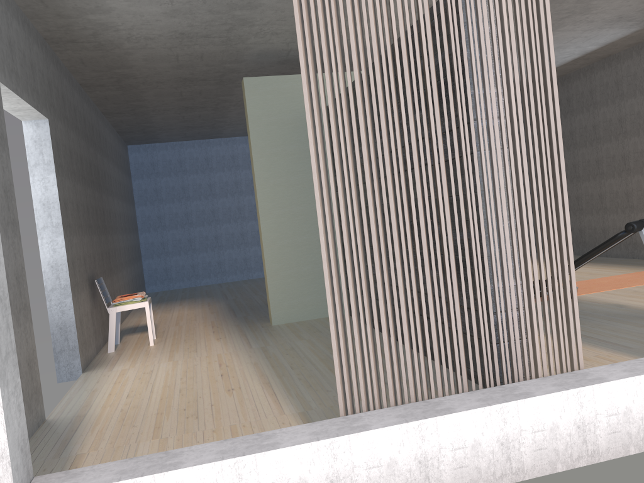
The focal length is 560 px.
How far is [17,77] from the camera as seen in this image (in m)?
3.72

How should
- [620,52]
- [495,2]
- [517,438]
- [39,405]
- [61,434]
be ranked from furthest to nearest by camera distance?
[620,52], [39,405], [61,434], [495,2], [517,438]

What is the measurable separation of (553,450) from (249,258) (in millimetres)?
9015

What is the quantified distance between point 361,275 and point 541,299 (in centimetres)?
385

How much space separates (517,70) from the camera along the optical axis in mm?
2323

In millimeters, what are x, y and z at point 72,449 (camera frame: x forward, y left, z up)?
(2857, 1281, -1065)

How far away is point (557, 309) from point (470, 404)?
2.00 feet

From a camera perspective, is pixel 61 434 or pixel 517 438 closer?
pixel 517 438

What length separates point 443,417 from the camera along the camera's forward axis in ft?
6.73

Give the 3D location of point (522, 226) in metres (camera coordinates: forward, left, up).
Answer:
(2.37, -0.85, 0.07)

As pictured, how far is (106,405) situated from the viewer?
11.7 feet

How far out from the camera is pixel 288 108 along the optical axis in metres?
5.68

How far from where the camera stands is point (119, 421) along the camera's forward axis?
3.21 m

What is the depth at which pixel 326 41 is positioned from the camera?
2166 millimetres

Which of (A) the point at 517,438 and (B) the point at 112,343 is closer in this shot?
(A) the point at 517,438

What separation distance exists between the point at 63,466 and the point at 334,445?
148cm

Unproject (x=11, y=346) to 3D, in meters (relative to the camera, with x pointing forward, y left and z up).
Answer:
(1.85, 1.03, -0.35)

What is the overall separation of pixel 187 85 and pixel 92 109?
1194 millimetres

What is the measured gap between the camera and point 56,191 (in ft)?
14.6

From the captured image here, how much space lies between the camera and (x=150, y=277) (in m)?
10.5

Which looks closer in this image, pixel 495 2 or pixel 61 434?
pixel 495 2

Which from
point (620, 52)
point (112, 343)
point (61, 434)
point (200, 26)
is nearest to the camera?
point (61, 434)

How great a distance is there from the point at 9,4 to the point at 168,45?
5.18 ft
